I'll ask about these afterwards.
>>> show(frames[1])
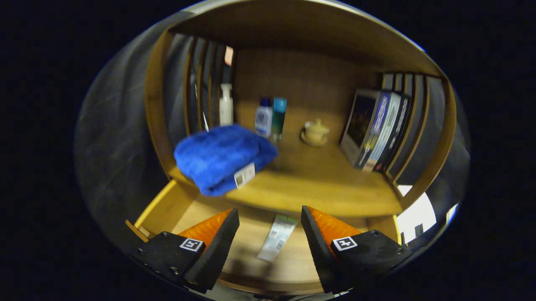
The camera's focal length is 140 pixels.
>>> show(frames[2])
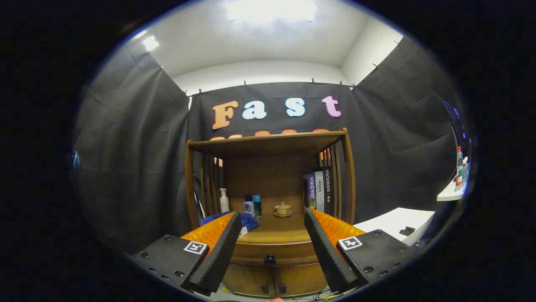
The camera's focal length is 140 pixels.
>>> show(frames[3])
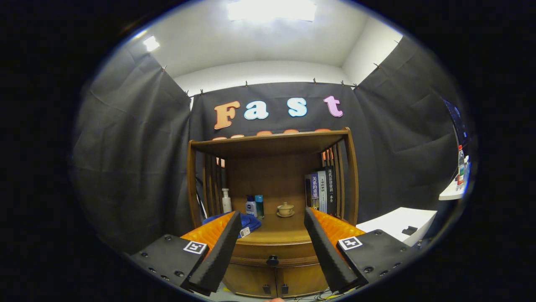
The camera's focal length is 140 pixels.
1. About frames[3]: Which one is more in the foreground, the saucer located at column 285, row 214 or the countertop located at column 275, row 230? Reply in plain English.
It looks like the countertop is nearer.
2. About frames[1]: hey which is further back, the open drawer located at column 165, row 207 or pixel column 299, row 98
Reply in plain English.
Probably pixel column 299, row 98.
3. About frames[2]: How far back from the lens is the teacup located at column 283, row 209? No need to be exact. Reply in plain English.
Its depth is about 66 cm.
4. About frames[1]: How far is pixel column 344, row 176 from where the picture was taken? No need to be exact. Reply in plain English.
Roughly 31 cm from the viewpoint.
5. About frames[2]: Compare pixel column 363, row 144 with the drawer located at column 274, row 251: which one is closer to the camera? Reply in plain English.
Closer: the drawer located at column 274, row 251
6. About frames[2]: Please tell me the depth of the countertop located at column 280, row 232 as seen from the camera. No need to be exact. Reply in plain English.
Somewhere near 46 cm.
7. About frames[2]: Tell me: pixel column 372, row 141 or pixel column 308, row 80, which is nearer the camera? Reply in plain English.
Closer: pixel column 372, row 141
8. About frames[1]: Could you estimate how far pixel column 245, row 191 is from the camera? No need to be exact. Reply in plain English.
Maybe 24 cm.
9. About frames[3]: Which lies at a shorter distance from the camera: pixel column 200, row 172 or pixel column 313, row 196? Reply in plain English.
The closer one is pixel column 313, row 196.
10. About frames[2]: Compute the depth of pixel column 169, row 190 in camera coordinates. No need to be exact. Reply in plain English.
The camera is 91 cm from pixel column 169, row 190.
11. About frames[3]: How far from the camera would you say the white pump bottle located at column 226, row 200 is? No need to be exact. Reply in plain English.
66 cm from the camera.
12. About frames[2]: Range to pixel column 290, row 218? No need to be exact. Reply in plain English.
64 cm from the camera.
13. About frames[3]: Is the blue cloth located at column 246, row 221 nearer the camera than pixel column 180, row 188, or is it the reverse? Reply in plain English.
The blue cloth located at column 246, row 221, by the look of it.
